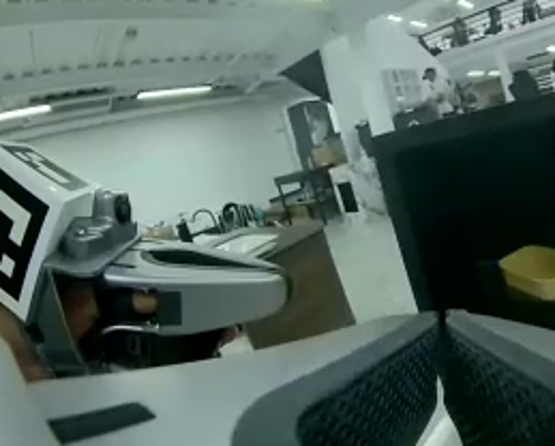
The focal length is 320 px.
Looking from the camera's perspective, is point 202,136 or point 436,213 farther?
point 202,136

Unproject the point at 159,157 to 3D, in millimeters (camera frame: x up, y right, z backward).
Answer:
(993, -1962, -5695)

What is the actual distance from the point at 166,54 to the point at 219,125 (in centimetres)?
162.0

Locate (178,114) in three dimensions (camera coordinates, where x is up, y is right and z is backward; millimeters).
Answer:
(1721, -1733, -5707)

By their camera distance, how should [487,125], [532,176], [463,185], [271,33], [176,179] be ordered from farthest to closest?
[176,179] → [271,33] → [463,185] → [532,176] → [487,125]

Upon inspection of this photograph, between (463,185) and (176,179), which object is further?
(176,179)

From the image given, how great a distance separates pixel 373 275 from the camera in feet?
8.712

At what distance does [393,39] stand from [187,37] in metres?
2.914

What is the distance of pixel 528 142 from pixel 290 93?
625.2cm

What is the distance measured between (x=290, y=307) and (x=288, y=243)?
24.9 cm

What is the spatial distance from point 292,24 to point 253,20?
2.267 feet

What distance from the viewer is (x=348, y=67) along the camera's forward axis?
14.283 feet

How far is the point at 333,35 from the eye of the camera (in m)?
4.224

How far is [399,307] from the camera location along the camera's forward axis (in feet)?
6.639

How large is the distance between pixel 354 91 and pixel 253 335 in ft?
13.197

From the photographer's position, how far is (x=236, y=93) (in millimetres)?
5953

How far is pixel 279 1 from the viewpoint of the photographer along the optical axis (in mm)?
3514

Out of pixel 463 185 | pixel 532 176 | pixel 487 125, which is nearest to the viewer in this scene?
pixel 487 125

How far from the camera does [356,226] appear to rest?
430.4 centimetres

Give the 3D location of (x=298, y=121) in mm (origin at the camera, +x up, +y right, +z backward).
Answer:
(1701, 291, -5528)

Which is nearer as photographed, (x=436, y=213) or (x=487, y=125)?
(x=487, y=125)

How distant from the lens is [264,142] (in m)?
6.140

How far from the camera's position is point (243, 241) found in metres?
1.658
